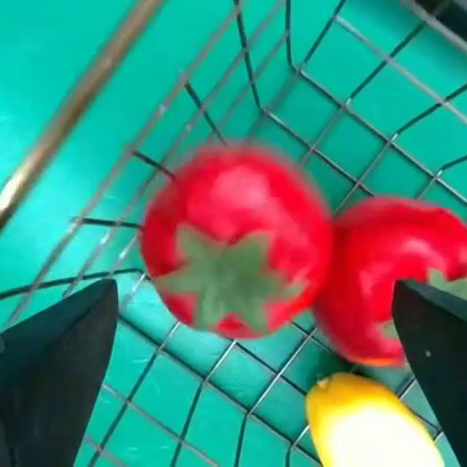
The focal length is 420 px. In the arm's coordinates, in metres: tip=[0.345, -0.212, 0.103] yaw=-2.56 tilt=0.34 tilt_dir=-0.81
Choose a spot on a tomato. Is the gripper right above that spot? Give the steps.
Tomato: pixel (235, 244)
Where the gripper would land: (266, 290)
Gap right in the image ≈ -0.009 m
Gap up in the image ≈ 0.014 m
Image right, in the arm's axes = (cos(yaw), sin(yaw)) = (cos(-2.56), sin(-2.56)) = (-0.836, -0.549)
Image up, in the arm's axes = (-sin(yaw), cos(yaw)) = (0.549, -0.836)
Move = gap right × image right + gap up × image up = -0.009 × (-0.836, -0.549) + 0.014 × (0.549, -0.836) = (0.015, -0.007) m
Target = tip + move = (0.345, -0.212) + (0.015, -0.007) = (0.360, -0.219) m
Distance to move = √(0.015² + (-0.007)²) = 0.017 m
Lined up (within 0.02 m)? 0.017 < 0.02, so yes
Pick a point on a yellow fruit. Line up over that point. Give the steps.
Yellow fruit: pixel (367, 432)
Where the gripper would land: (266, 290)
Gap right in the image ≈ 0.044 m
Gap up in the image ≈ -0.066 m
Image right, in the arm's axes = (cos(yaw), sin(yaw)) = (cos(-2.56), sin(-2.56)) = (-0.836, -0.549)
Image up, in the arm's axes = (-sin(yaw), cos(yaw)) = (0.549, -0.836)
Move = gap right × image right + gap up × image up = 0.044 × (-0.836, -0.549) + (-0.066) × (0.549, -0.836) = (-0.073, 0.031) m
Target = tip + move = (0.345, -0.212) + (-0.073, 0.031) = (0.272, -0.181) m
Distance to move = √((-0.073)² + 0.031²) = 0.079 m
Already lined up (within 0.02 m)? 0.079 ≥ 0.02, so no
